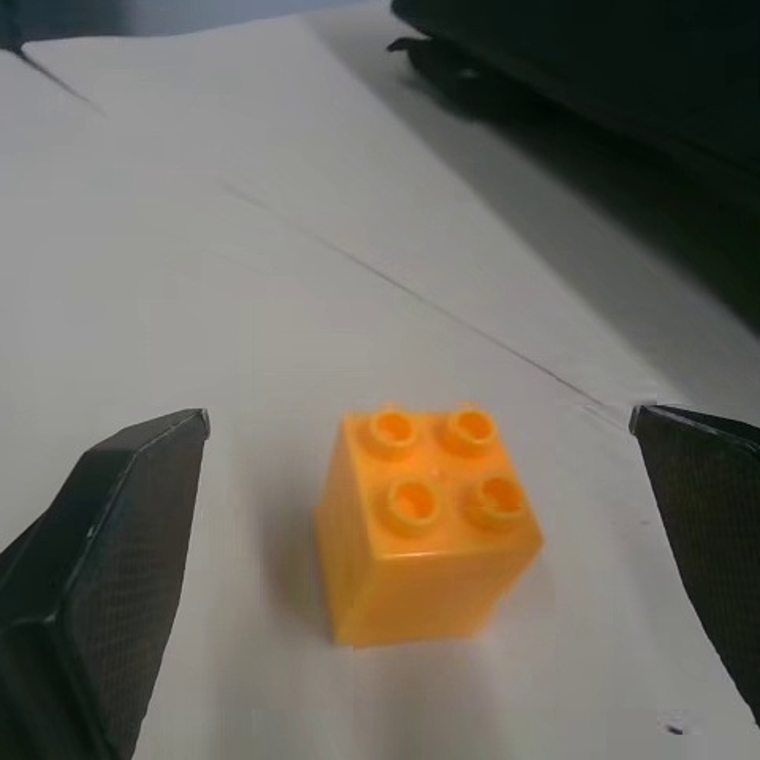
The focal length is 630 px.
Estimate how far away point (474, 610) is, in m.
0.125
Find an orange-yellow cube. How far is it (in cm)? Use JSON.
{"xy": [428, 531], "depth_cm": 10.7}
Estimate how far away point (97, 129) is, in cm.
26.4
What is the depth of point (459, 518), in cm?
11.2
